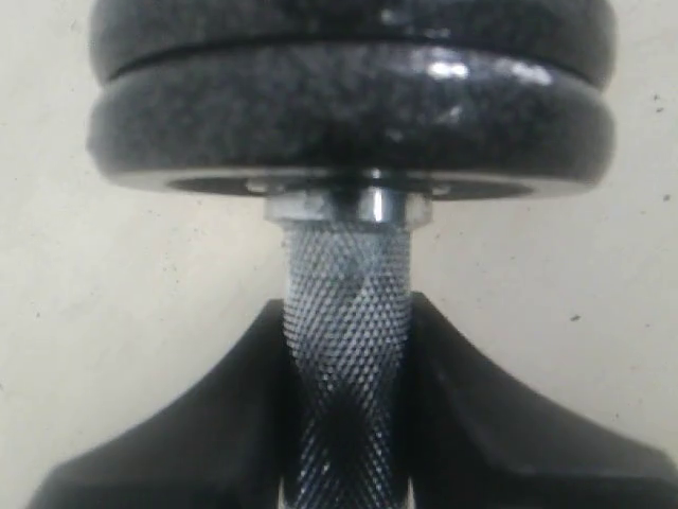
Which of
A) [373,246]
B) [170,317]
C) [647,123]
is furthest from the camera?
[170,317]

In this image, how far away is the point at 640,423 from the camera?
0.451 ft

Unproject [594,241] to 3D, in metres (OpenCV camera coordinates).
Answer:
(0.073, 0.003, 0.149)

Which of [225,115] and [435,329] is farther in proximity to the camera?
[435,329]

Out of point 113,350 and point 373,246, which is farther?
point 113,350

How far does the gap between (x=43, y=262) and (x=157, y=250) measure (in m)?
0.06

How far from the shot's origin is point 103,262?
0.700ft

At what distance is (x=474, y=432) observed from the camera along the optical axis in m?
0.07

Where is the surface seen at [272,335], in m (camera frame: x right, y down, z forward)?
(-0.013, 0.021, 0.105)

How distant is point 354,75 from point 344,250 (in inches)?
1.43

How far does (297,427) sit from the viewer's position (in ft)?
0.33

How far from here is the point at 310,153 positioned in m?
0.07

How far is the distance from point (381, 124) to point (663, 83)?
0.406 feet

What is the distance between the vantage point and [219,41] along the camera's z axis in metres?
0.07

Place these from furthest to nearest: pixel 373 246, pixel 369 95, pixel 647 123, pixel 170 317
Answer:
pixel 170 317, pixel 647 123, pixel 373 246, pixel 369 95

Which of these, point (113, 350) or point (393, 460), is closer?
point (393, 460)

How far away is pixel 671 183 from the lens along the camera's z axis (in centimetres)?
14.4

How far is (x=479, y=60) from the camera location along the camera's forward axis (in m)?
0.07

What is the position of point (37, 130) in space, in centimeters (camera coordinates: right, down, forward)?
(-13.8, -4.6, 24.3)

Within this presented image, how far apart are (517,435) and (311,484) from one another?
46 mm

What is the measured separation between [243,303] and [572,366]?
107 millimetres

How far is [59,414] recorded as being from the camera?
0.21m

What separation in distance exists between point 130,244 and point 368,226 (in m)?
0.15
